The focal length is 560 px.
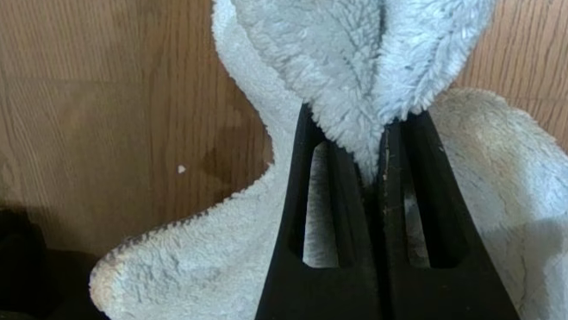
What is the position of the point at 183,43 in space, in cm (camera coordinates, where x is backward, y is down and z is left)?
(-47.9, -9.9, 8.7)

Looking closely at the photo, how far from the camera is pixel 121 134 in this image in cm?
52.5

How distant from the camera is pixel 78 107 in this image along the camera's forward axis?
51.8cm

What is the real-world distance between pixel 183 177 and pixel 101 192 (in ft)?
0.280

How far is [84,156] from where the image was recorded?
1.772ft

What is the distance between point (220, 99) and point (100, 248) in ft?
0.696

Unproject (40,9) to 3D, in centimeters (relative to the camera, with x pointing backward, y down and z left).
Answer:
(-48.2, -12.9, 21.0)

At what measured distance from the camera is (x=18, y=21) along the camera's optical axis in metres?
0.489

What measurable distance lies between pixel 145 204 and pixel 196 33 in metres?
0.182

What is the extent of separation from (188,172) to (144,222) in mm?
76

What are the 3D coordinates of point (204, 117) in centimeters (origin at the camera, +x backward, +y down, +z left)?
(-50.7, -3.8, 7.2)

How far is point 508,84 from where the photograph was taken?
1.513 ft

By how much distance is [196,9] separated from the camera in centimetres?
46.4

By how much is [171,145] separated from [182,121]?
0.027 meters

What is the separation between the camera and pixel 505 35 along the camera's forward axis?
442 millimetres

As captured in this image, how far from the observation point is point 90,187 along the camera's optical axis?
0.554 metres

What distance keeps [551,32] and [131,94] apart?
1.198 feet

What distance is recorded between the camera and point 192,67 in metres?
0.488
